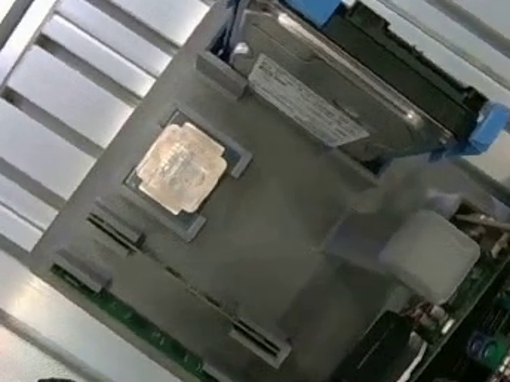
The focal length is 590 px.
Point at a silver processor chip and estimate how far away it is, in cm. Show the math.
Location: (183, 168)
Edge pixels: (157, 202), (205, 135)
Size in the image = √((205 − 157)² + (202 − 135)²) = 82 px
Real size ≈ 4.9 cm
Depth = focal length × real size ÷ size in the image = 590 × 4.9 ÷ 82 = 35.3 cm
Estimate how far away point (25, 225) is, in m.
0.36
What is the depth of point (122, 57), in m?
0.37
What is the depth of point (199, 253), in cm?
35.9
